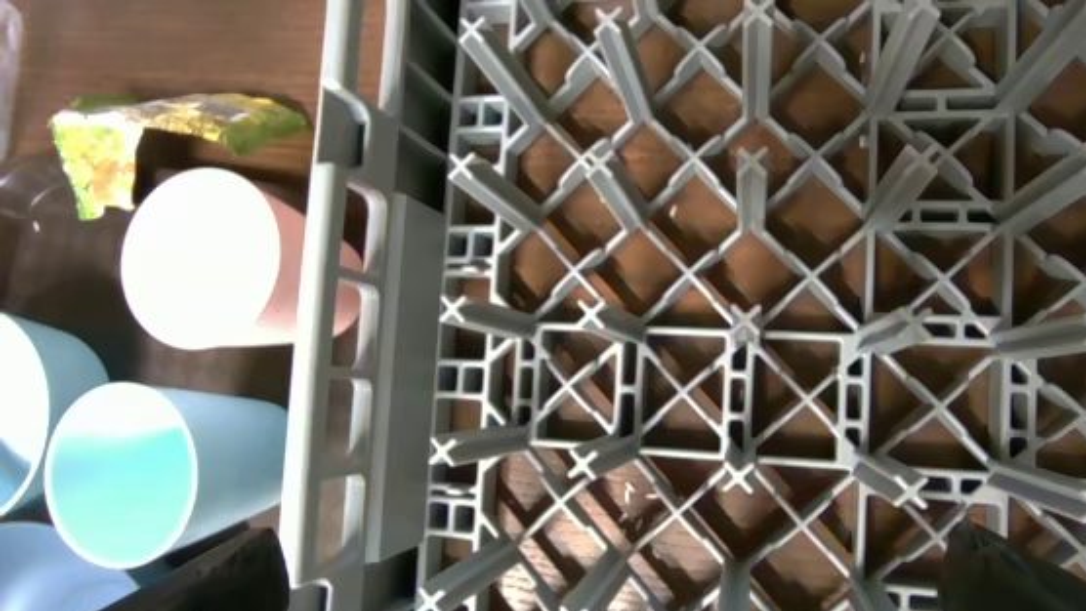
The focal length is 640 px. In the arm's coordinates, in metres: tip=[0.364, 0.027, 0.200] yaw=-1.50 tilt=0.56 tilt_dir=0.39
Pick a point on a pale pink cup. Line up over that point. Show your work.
Pale pink cup: pixel (215, 235)
Spot straight below the gripper: (706, 469)
Gap right in the picture ≈ -0.198 m
Gap up in the picture ≈ 0.099 m
Picture right, in the arm's axes = (cos(yaw), sin(yaw)) = (cos(-1.50), sin(-1.50)) = (0.071, -0.997)
Picture up, in the arm's axes = (-sin(yaw), cos(yaw)) = (0.997, 0.071)
Move = gap right × picture right + gap up × picture up = -0.198 × (0.071, -0.997) + 0.099 × (0.997, 0.071) = (0.085, 0.204) m
Goal = tip + move = (0.364, 0.027) + (0.085, 0.204) = (0.449, 0.231) m
Distance to move = √(0.085² + 0.204²) = 0.221 m
Already lined up (within 0.02 m)? 0.221 ≥ 0.02, so no
